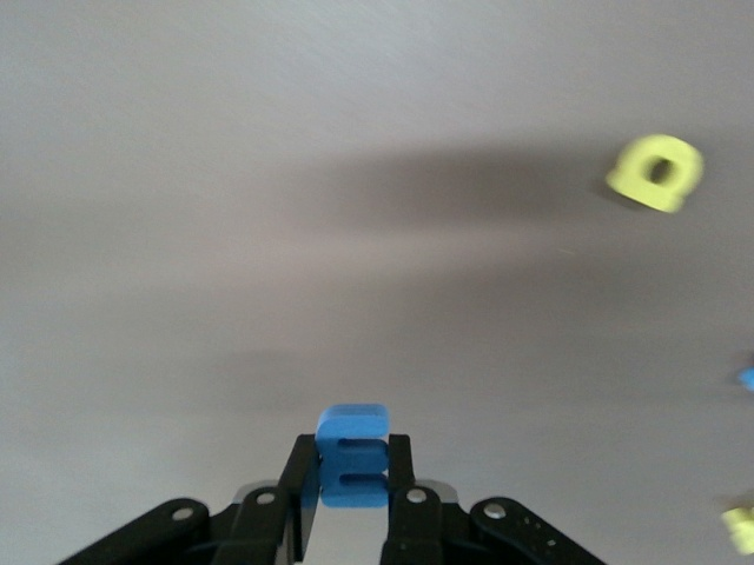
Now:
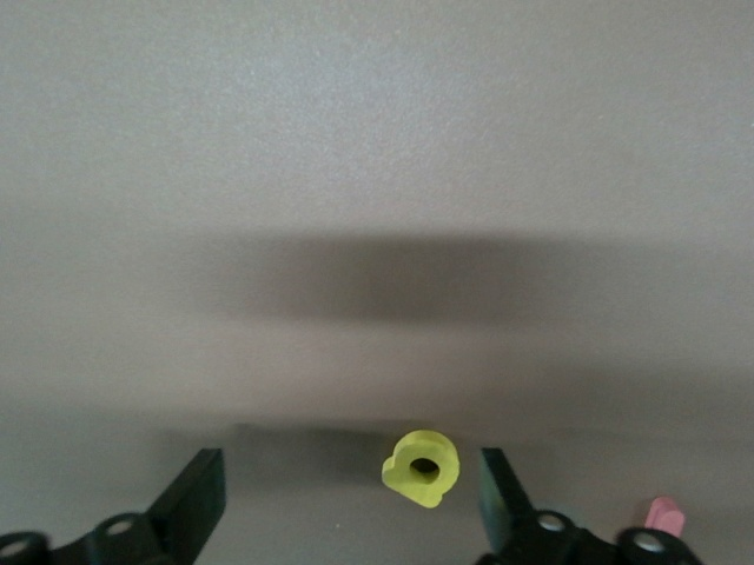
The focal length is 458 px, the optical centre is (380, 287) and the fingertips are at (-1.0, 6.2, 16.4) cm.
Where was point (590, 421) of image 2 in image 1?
out of view
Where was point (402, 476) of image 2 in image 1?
[636, 181]
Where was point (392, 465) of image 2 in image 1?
[627, 171]
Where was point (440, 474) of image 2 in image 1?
[679, 175]
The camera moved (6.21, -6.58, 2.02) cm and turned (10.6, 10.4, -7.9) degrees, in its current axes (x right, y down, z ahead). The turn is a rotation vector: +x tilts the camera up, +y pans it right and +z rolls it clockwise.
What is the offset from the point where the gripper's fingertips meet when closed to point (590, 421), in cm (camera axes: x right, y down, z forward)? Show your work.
Same point in image 1: out of view, so can't triangulate
Depth ≈ 16.9 cm
Right of the camera = (x - centre x) * depth / focal length = (590 - 380) * 16.9 / 458 = 7.7 cm
Down from the camera = (y - centre y) * depth / focal length = (421 - 287) * 16.9 / 458 = 4.9 cm
From the fingertips = (right, down, depth) - fingertips = (7.7, 4.9, 16.9) - (-1.0, 6.2, 16.4) = (8.7, -1.3, 0.5) cm
Between the fingers? no
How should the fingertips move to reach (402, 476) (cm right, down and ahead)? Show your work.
Same point in image 1: (636, 181)
Lens distortion: small
Without the rotation = (636, 181) rotated by (-10.6, -10.4, 7.9) degrees = (538, 299)
Disparity in y = 299 - 476 = -177 px
Pixels from centre = 299 - 287 = 12 px
Depth = (focal length * move down - pixels from centre * move ahead) / disparity = (458 * (-6.58) - 12 * 2.02) / (-177) = (-3013.64 - 24.24) / (-177) = -3037.88 / (-177) = 17.2 cm
Right of the camera = (x - centre x) * depth / focal length = (402 - 380) * 17.2 / 458 = 0.8 cm
Down from the camera = (y - centre y) * depth / focal length = (476 - 287) * 17.2 / 458 = 7.1 cm
From the fingertips = (right, down, depth) - fingertips = (0.8, 7.1, 17.2) - (-1.0, 6.2, 16.4) = (1.8, 0.9, 0.8) cm
Between the fingers? maybe
